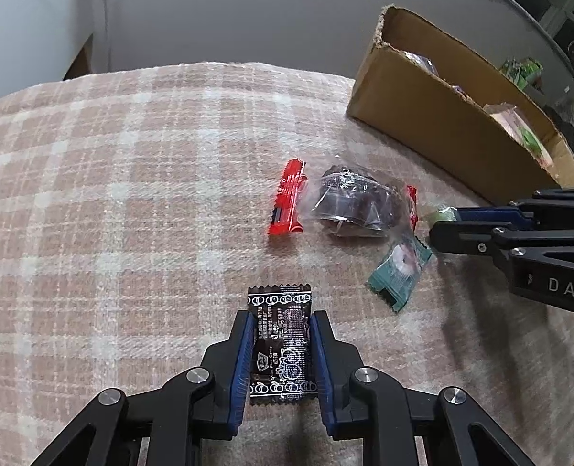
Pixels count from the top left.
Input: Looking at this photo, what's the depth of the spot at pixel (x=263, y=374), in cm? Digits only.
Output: 10.8
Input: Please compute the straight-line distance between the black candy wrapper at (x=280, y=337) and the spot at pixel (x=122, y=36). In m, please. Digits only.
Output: 0.659
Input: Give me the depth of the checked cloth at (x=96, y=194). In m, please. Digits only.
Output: 0.128
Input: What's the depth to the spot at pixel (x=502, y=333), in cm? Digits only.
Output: 15.1
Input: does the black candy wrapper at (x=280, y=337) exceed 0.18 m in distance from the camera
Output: No.
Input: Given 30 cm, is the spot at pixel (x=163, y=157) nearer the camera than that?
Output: Yes.
